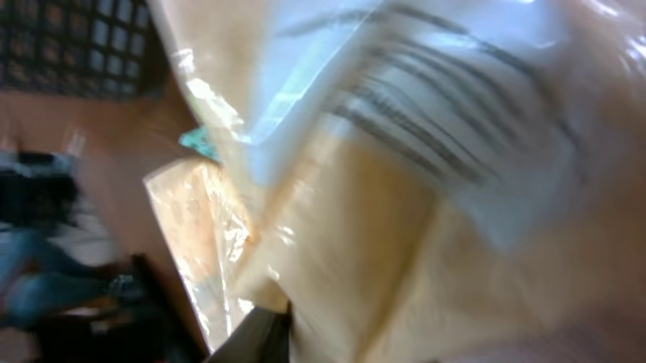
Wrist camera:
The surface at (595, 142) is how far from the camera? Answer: about 179 mm
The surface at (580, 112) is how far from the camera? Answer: about 183 mm
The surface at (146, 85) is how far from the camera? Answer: about 480 mm
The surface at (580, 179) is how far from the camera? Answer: about 184 mm
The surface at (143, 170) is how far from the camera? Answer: about 540 mm
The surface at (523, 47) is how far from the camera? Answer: about 202 mm
